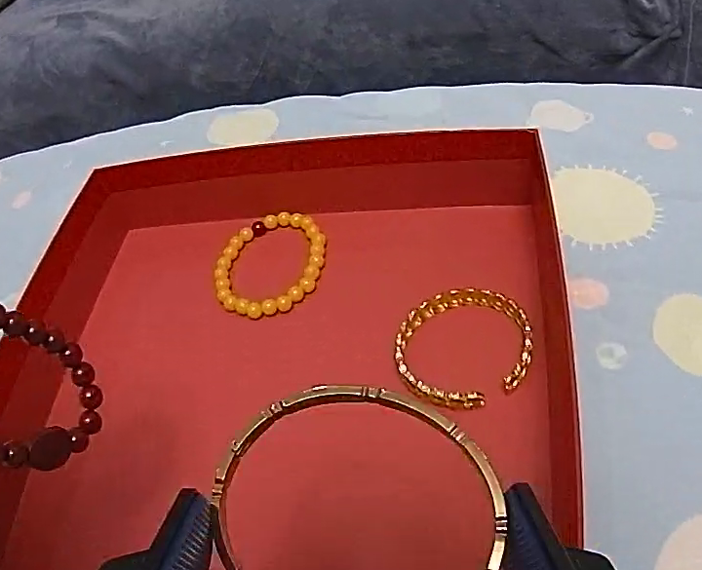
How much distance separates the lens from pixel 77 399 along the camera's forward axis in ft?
0.903

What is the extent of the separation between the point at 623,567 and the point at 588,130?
0.259 meters

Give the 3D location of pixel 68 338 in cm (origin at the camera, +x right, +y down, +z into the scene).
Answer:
(-14.9, 2.5, 29.4)

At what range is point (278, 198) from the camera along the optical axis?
1.060ft

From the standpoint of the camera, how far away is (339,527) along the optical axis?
21.2 centimetres

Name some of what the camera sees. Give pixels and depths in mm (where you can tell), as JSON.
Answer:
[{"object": "orange bead bracelet", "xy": [270, 268]}, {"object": "rose-gold bangle", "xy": [360, 518]}, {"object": "dark red bead bracelet", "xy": [12, 380]}, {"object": "gold open cuff", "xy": [465, 346], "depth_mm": 255}, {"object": "red tray", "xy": [141, 379], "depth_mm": 276}]

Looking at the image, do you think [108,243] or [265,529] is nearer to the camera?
[265,529]

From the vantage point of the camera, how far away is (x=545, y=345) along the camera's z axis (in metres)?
0.244

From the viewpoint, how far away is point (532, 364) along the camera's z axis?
242 millimetres

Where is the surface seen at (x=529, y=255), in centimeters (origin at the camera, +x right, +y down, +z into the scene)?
(8.5, -1.5, 28.2)

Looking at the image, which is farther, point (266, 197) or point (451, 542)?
point (266, 197)

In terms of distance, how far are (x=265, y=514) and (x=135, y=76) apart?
30.25 inches

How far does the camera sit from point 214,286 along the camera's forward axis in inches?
12.09

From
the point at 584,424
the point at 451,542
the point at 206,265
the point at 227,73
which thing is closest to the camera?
the point at 451,542

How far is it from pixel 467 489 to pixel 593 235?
14.8 cm

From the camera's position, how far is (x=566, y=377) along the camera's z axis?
19.1 centimetres

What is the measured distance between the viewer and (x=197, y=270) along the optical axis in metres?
0.318

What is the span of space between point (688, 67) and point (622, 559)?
2.496ft
